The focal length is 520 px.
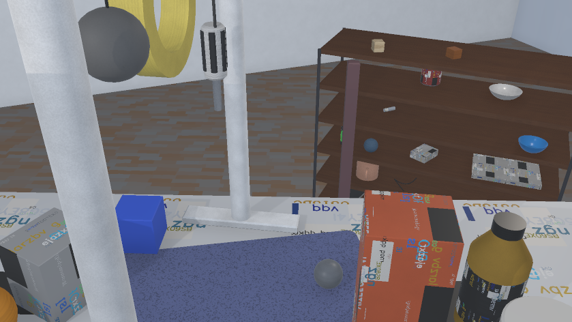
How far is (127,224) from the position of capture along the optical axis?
25.37 inches

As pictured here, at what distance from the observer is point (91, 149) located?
0.850 feet

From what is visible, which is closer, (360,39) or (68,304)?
(68,304)

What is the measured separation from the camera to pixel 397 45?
193.5 centimetres

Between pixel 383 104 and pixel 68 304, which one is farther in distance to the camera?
pixel 383 104

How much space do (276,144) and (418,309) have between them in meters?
2.32

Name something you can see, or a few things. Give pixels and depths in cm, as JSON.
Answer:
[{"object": "screwdriver", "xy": [214, 57], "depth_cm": 52.7}, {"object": "ball", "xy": [328, 273], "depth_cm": 59.8}, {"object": "box", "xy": [43, 269], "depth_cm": 52.4}]

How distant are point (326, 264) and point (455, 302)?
0.15 m

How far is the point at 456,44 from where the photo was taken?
1.95m

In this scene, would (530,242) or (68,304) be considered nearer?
(68,304)

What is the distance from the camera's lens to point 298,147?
2715 mm

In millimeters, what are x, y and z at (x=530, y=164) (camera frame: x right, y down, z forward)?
(925, 14, 1971)

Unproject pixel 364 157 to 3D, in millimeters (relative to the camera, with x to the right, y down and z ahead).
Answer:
(307, -12, 2042)

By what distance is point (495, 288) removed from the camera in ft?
1.68

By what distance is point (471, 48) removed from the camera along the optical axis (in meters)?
1.91

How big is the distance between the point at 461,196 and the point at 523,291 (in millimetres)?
1600

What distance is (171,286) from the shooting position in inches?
24.41

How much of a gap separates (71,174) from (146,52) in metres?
0.08
